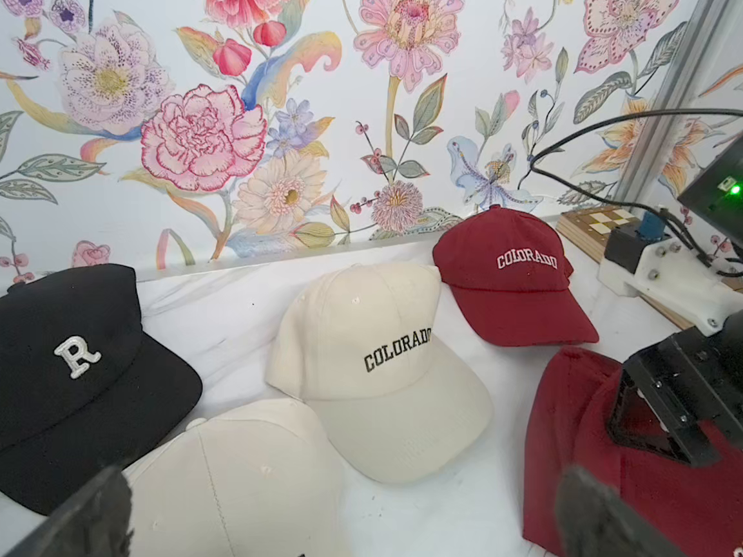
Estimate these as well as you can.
<question>To swap the places of the maroon cap at 499,259 and the back black cap at 61,393, which way in the image must the back black cap at 61,393 move, left or right?</question>
<answer>right</answer>
<question>If a robot cleared objects in order of distance from the camera, nearest first, would the maroon cap at 499,259 be cleared before the back black cap at 61,393?</question>
<answer>no</answer>
<question>Using a depth slice that isolates whichever of the maroon cap at 499,259 and the back black cap at 61,393 is nearer, would the slice contain the back black cap at 61,393?</question>
<answer>yes</answer>
<question>If the back black cap at 61,393 tows the cream fabric cap at 400,404 behind it, which way is the pair heading in the image, right or left?</question>
<answer>left</answer>
<question>If the photo were a map with north at the top, would the maroon cap at 499,259 be south of the back black cap at 61,393?</question>
<answer>no</answer>
<question>If this photo were mirrored left to right, would the maroon cap at 499,259 end up on the right half?</question>
<answer>no</answer>
